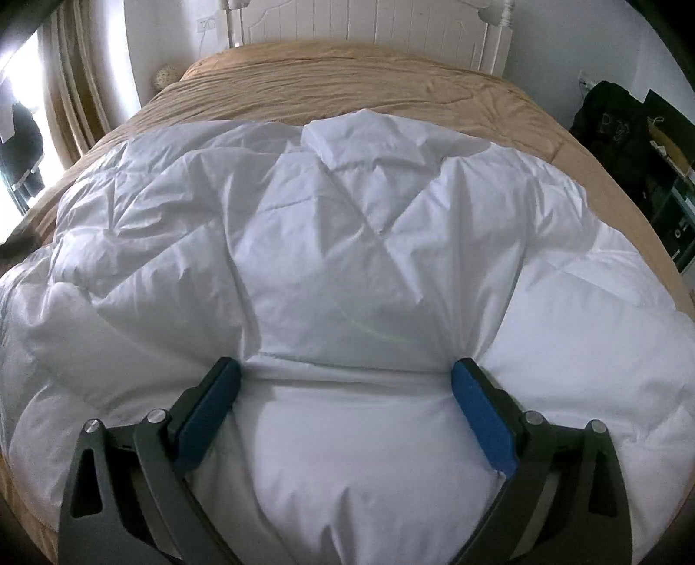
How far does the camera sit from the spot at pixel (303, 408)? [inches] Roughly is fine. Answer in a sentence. From the viewpoint of this photo, the spot at pixel (303, 408) is 4 in away.
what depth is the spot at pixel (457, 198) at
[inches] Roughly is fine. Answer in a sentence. Measured from the camera, the spot at pixel (457, 198) is 5 in away.
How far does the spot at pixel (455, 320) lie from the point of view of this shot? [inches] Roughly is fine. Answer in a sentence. The spot at pixel (455, 320) appears at a camera distance of 4 in.
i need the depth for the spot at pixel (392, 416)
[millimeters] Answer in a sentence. The z-distance from the camera to the spot at pixel (392, 416) is 94 mm.
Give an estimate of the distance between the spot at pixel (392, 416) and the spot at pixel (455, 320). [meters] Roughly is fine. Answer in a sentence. A straight line from the spot at pixel (392, 416) to the spot at pixel (455, 320) would be 0.05 m long.
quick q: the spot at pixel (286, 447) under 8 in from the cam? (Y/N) Y.
